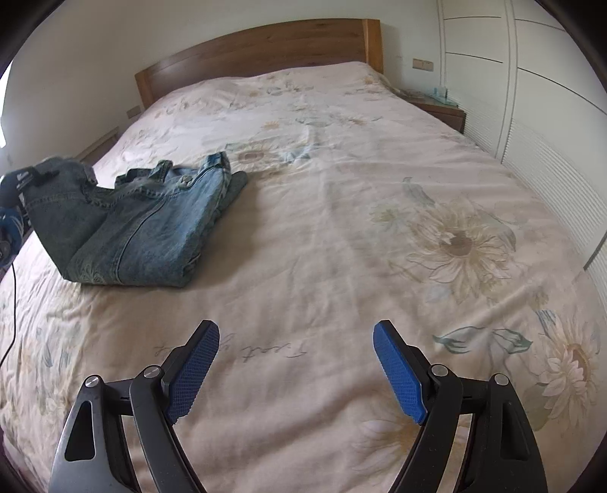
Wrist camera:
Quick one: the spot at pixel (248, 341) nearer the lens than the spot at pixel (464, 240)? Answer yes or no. Yes
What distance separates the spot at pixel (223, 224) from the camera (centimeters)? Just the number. 27.3
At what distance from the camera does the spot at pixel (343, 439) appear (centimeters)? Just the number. 11.6
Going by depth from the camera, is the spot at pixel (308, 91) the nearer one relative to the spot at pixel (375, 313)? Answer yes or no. No
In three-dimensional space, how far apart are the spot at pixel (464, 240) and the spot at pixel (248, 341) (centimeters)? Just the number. 23.8
